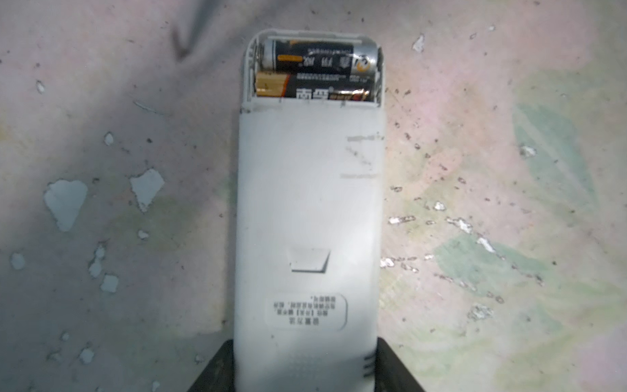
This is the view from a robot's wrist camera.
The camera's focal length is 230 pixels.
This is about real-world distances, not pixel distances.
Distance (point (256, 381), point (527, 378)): 11.6 cm
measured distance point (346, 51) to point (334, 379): 11.3 cm
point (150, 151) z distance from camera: 9.7 cm
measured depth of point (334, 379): 7.8 cm
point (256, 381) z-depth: 7.6 cm
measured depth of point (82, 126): 9.6 cm
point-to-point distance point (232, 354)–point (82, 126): 10.9 cm
